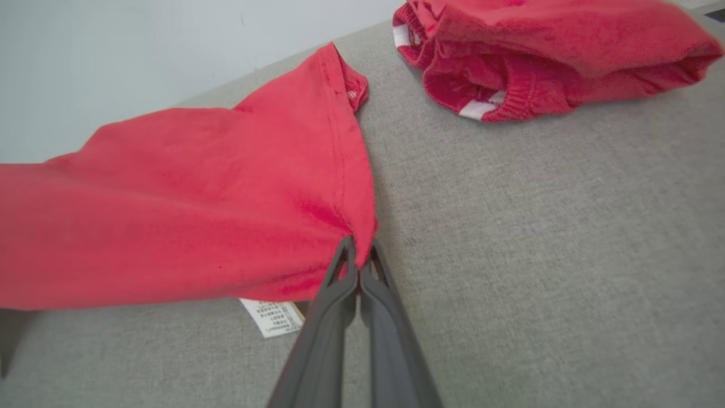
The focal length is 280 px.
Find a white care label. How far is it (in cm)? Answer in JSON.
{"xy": [272, 318], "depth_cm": 13.7}
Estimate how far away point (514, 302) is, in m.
0.121
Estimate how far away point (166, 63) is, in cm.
55.7
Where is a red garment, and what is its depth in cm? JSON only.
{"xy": [199, 198], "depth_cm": 17.5}
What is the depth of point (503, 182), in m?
0.150
